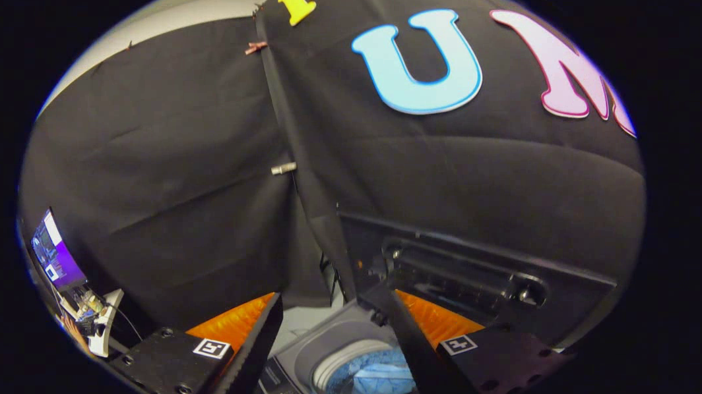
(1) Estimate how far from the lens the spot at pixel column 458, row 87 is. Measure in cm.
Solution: 37.0 cm
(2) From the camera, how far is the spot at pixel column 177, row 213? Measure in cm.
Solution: 63.4 cm
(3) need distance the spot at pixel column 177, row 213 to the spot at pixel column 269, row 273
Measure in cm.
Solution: 54.4 cm
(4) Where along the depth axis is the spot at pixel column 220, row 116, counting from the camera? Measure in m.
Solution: 0.704 m
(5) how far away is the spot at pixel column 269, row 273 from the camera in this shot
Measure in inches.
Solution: 36.7 in
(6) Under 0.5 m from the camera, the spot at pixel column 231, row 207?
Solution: Nope
